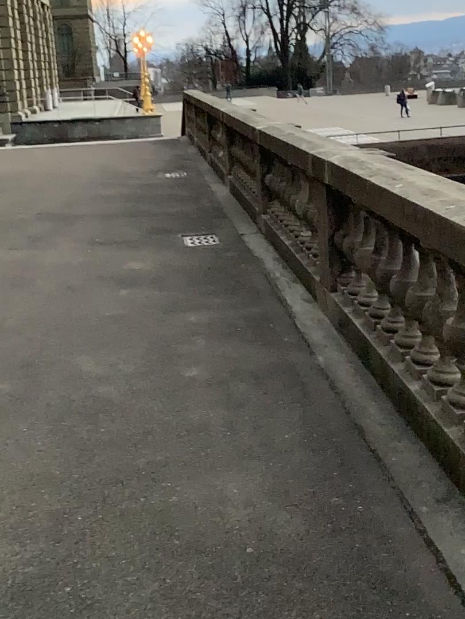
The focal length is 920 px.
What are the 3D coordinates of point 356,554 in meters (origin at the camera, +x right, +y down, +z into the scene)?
(0.42, 0.82, 3.19)

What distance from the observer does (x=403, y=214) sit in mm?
3876

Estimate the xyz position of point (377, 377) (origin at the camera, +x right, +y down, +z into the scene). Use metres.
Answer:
(0.74, 0.35, 4.73)

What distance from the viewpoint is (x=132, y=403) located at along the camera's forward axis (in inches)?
181

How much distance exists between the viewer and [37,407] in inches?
180

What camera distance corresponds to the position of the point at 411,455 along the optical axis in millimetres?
3898

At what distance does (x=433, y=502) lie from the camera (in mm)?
3490

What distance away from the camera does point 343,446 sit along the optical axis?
402 centimetres

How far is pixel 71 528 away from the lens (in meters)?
3.44

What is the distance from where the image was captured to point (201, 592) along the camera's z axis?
301 cm

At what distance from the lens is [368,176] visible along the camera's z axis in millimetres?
4357
